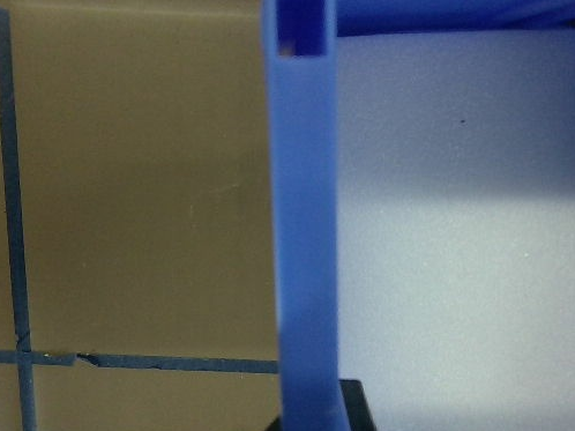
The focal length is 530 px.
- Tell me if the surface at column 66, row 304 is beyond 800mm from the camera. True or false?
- False.
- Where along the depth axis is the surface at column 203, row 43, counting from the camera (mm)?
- 332mm.
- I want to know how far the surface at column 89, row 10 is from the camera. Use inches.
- 12.9in.
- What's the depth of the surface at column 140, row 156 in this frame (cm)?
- 34.5cm.
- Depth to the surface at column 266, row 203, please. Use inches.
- 13.9in.
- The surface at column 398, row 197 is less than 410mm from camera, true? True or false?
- True.
